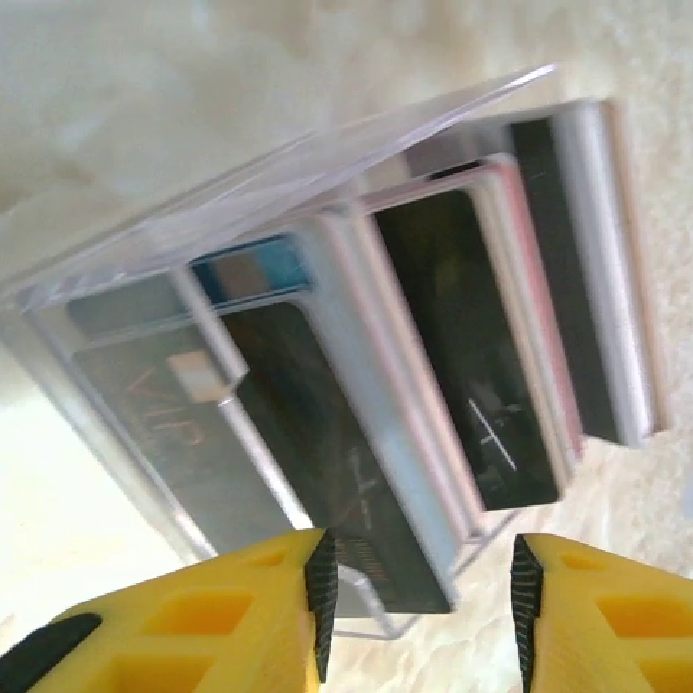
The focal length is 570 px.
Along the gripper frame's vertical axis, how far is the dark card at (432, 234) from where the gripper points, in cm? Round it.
4 up
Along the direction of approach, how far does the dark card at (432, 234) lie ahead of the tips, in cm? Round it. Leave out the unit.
4
